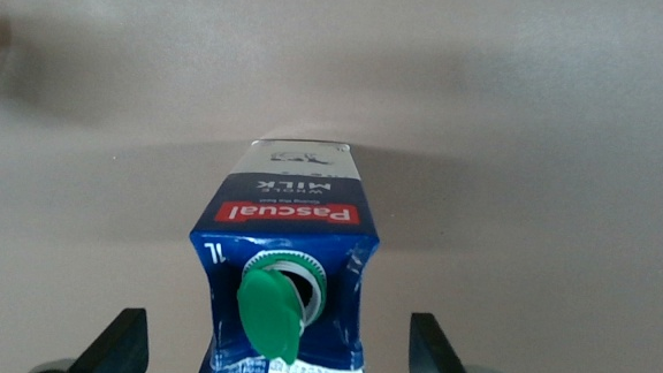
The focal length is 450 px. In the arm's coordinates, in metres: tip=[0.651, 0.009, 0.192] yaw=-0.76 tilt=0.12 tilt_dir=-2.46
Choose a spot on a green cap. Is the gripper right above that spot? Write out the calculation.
Green cap: pixel (272, 312)
Spot straight below the gripper: (279, 337)
Gap right in the image ≈ -0.001 m
Gap up in the image ≈ 0.018 m
Image right, in the arm's axes = (cos(yaw), sin(yaw)) = (cos(-0.76), sin(-0.76)) = (0.725, -0.689)
Image up, in the arm's axes = (-sin(yaw), cos(yaw)) = (0.689, 0.725)
Move = gap right × image right + gap up × image up = -0.001 × (0.725, -0.689) + 0.018 × (0.689, 0.725) = (0.012, 0.014) m
New position = tip + move = (0.651, 0.009) + (0.012, 0.014) = (0.663, 0.023) m
Length of the move = √(0.012² + 0.014²) = 0.018 m
Lined up (within 0.02 m)? 0.018 < 0.02, so yes
